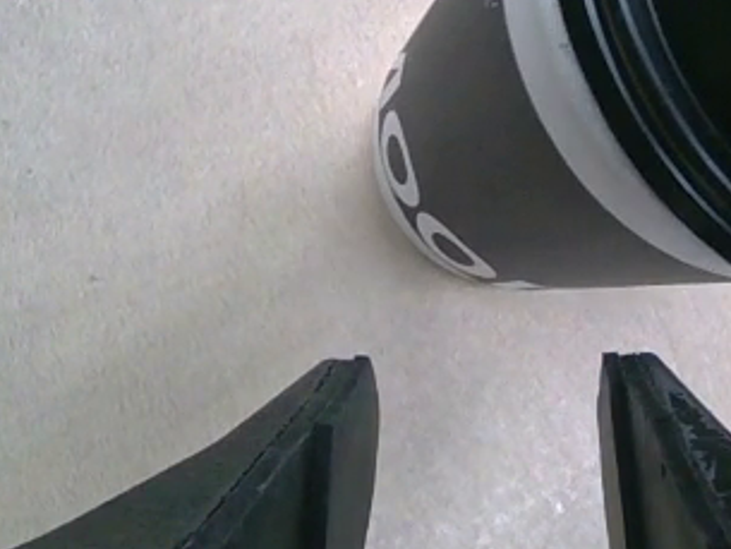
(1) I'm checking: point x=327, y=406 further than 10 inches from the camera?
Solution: no
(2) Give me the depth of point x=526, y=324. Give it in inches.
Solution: 9.2 inches
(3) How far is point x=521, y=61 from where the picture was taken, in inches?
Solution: 5.1 inches
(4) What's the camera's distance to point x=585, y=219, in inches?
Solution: 5.5 inches
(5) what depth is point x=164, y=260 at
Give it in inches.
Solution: 8.4 inches
